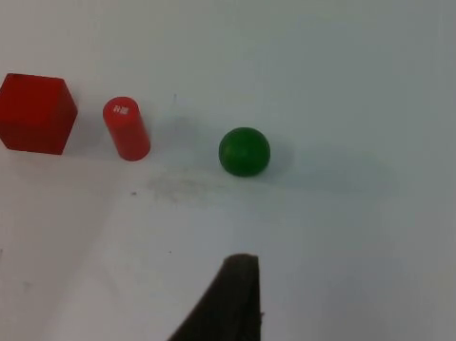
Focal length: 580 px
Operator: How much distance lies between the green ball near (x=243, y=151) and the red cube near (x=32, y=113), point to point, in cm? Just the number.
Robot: 17.6
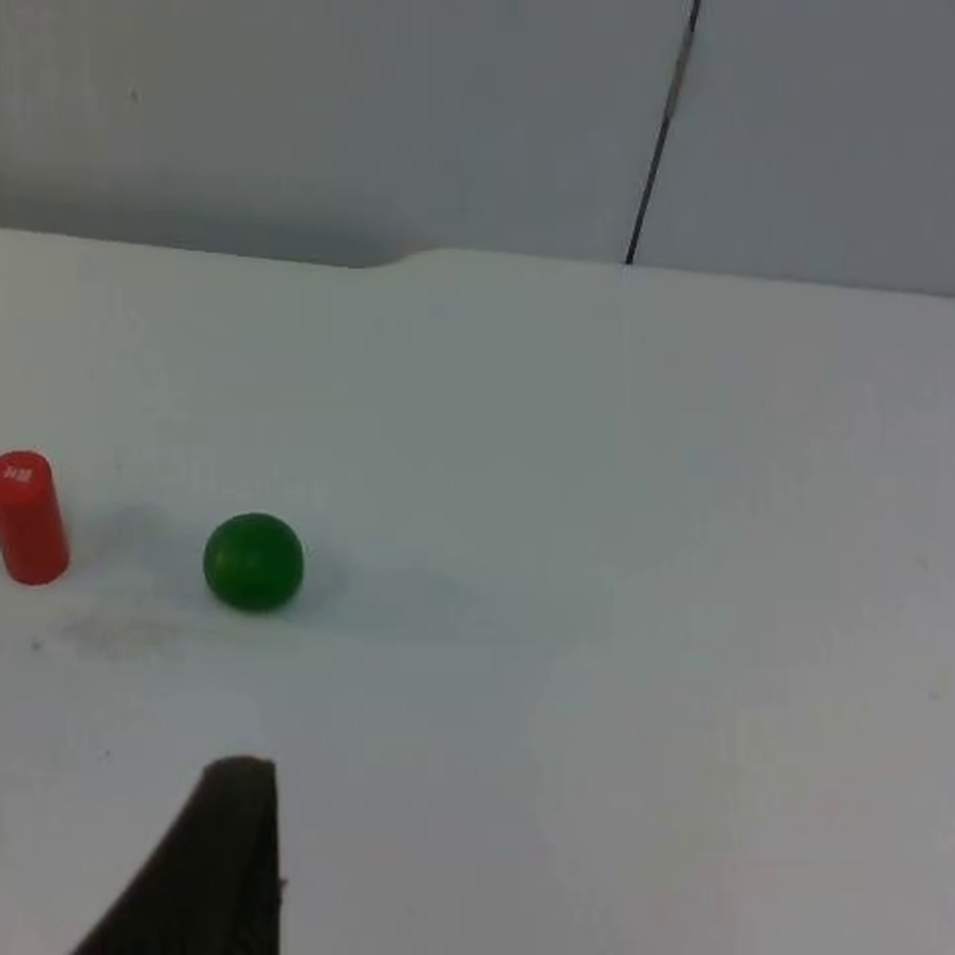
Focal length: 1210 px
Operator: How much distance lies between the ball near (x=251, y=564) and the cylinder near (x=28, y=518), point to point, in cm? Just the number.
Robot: 9.7
